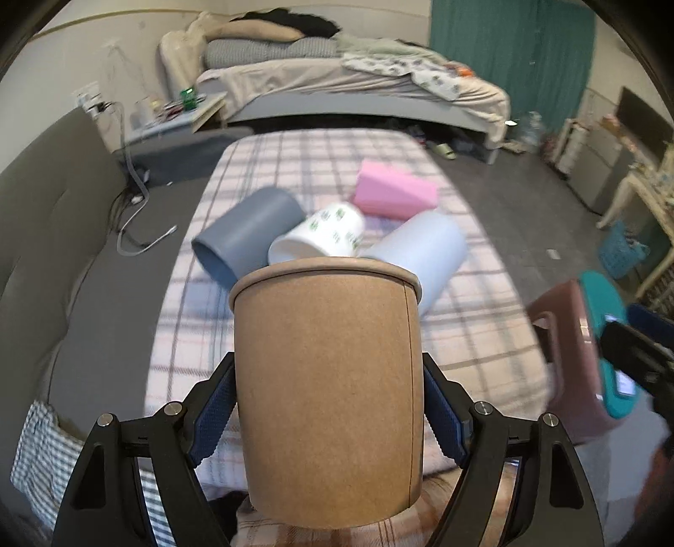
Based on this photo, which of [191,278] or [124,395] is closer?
[191,278]

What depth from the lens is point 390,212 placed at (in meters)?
0.292

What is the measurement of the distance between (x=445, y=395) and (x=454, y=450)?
0.021 meters

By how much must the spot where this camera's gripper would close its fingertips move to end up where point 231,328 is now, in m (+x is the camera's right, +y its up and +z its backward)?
(-0.088, -0.004, -0.094)

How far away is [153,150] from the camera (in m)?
0.656

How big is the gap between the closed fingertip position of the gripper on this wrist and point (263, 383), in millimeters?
59

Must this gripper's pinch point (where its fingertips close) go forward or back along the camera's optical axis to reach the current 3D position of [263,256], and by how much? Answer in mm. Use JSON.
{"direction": "forward", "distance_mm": 88}

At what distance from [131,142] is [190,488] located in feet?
4.243

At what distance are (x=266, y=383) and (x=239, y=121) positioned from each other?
69.20 inches

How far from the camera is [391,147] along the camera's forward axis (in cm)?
44.2

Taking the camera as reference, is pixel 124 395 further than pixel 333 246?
Yes

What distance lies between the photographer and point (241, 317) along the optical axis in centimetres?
9.0

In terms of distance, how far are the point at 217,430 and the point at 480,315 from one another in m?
0.250

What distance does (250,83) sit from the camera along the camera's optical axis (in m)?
1.080

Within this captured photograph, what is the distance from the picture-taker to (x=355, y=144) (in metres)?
0.443

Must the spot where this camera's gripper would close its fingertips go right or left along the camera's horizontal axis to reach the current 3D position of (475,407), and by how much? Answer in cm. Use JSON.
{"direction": "right", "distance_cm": 5.0}

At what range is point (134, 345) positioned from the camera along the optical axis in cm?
41.7

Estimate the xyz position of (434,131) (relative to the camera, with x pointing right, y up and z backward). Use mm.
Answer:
(822, 1198, -1600)

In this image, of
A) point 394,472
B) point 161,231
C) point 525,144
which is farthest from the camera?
point 525,144

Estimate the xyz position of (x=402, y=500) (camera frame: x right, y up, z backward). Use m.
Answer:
(0.025, -0.072, -0.062)

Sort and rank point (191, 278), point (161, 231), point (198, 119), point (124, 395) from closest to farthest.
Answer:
point (191, 278) < point (124, 395) < point (161, 231) < point (198, 119)

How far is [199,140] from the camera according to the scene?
666mm

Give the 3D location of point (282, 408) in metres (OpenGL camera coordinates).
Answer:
(-0.013, -0.036, -0.070)

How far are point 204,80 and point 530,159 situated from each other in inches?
113.04

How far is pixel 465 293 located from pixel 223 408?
9.81 inches

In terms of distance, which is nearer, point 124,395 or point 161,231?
point 124,395

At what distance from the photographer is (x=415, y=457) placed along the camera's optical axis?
71 mm
